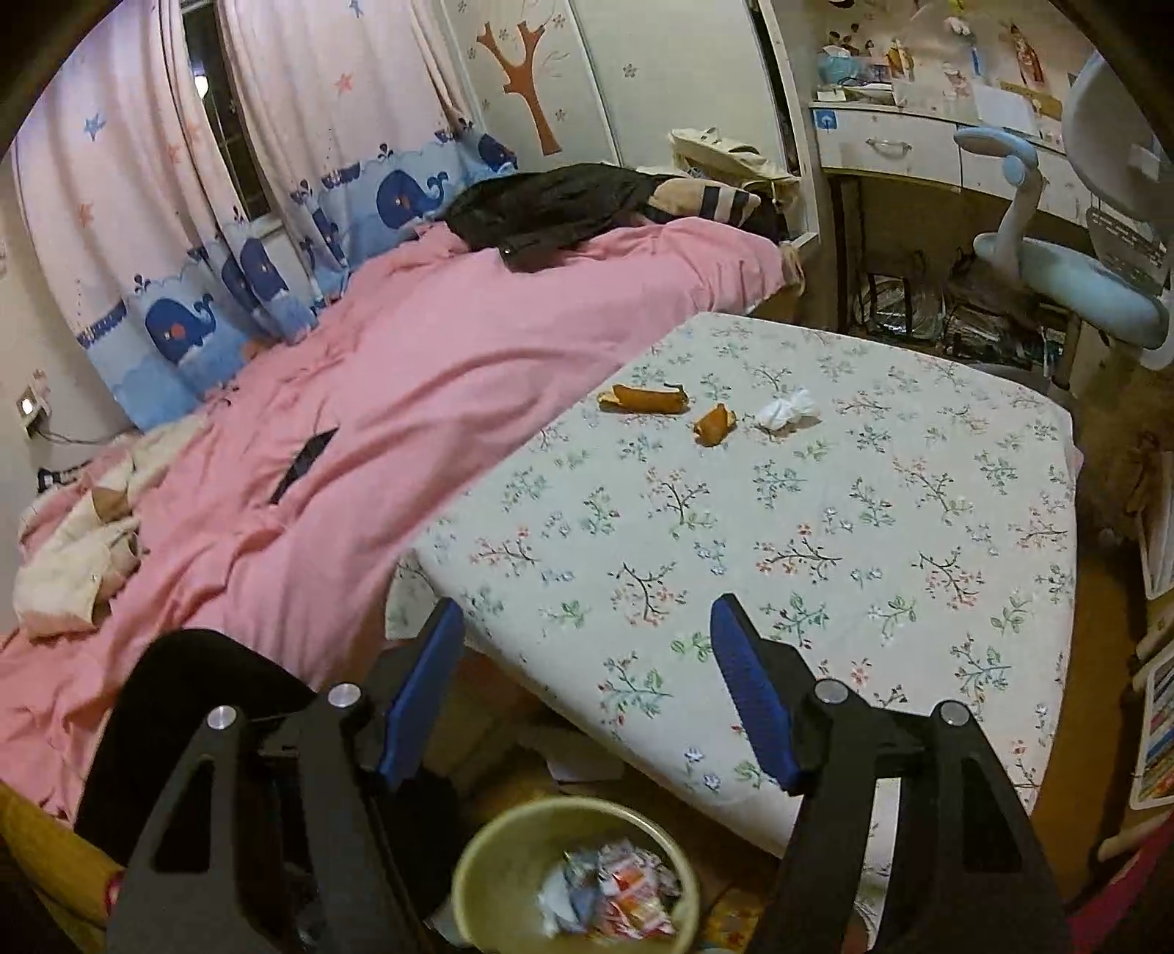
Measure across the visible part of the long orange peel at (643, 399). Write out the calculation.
Physical size: about 9.4 cm
Endpoints: (597, 398), (689, 400)
Size in pixels = sqrt((689 - 597)^2 + (400 - 398)^2) = 92 px
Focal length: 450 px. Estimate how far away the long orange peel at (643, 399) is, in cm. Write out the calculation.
Depth = focal length * physical size / size in pixels = 450 * 9.4 / 92 = 46.0 cm
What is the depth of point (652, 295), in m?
0.611
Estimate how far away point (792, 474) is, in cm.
33.7
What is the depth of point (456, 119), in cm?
117.4
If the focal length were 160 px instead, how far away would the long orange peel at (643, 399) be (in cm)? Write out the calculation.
Depth = focal length * physical size / size in pixels = 160 * 9.4 / 92 = 16.3 cm
